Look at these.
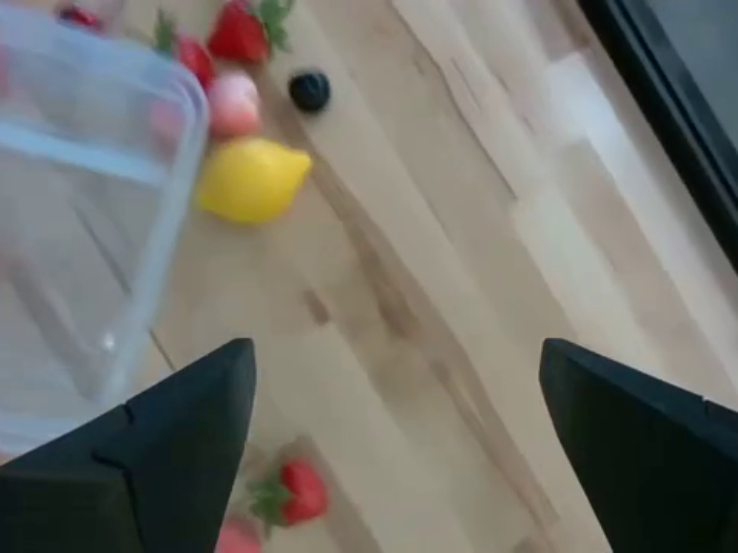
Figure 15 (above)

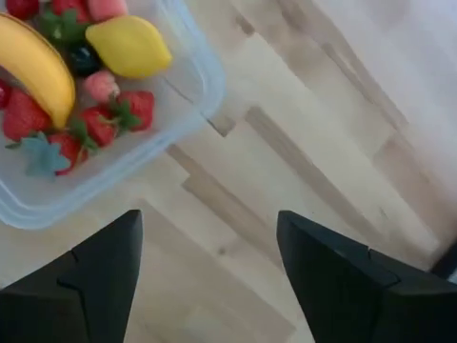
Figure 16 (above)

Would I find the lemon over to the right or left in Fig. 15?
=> Left.
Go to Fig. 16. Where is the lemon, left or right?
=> Left.
